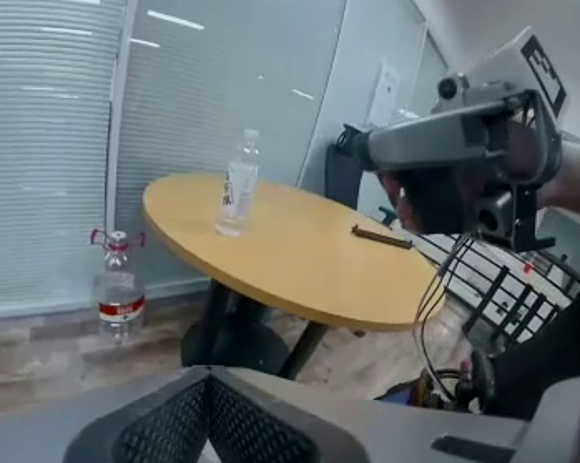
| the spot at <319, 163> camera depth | 168 centimetres |
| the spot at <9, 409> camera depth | 38 centimetres |
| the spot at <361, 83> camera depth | 164 centimetres |
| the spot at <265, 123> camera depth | 126 centimetres |
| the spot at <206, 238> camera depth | 51 centimetres |
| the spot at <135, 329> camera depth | 94 centimetres |
